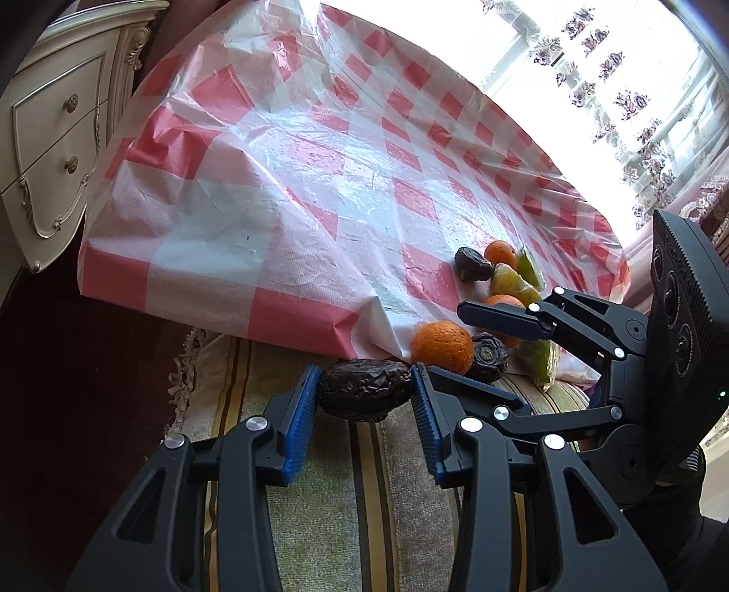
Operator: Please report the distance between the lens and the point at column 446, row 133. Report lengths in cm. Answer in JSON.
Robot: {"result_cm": 51.7}
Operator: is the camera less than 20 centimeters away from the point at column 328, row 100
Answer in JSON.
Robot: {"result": false}
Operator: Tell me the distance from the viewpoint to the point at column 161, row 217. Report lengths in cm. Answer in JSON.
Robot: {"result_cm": 11.5}
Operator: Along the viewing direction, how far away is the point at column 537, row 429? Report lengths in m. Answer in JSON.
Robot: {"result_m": 0.092}
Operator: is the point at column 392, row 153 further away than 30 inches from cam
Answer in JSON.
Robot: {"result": false}
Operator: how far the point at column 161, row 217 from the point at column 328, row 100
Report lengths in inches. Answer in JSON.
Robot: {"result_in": 12.4}
